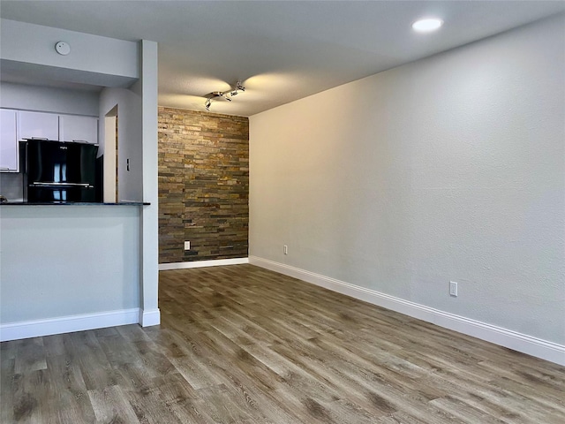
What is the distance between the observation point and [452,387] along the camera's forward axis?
2.45 meters

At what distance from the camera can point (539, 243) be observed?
293cm

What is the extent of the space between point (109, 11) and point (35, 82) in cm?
313

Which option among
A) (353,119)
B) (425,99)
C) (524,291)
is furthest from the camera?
(353,119)

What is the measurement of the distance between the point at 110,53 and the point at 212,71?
1.10 metres

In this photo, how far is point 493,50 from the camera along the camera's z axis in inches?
127

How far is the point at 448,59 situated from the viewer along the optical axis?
358cm

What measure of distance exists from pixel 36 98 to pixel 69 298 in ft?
11.1

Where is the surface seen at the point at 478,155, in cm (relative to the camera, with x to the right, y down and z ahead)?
(158, -46, 333)

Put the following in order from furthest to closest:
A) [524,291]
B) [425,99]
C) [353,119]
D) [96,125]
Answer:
[96,125] > [353,119] > [425,99] > [524,291]

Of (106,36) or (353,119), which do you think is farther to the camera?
(353,119)

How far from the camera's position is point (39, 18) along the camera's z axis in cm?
303

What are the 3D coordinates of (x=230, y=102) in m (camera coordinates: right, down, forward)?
(-0.71, -1.50, 5.68)

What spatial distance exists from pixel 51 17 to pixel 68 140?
9.98 feet

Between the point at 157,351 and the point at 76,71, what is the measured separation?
233 centimetres

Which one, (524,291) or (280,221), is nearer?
(524,291)

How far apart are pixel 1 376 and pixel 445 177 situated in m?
3.56

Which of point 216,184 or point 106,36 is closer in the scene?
point 106,36

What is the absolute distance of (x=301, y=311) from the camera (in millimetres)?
4066

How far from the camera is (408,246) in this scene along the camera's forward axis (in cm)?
398

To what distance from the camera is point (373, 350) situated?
3049 mm

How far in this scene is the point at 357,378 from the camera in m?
2.57

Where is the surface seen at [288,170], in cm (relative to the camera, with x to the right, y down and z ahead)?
(8, -58, 588)
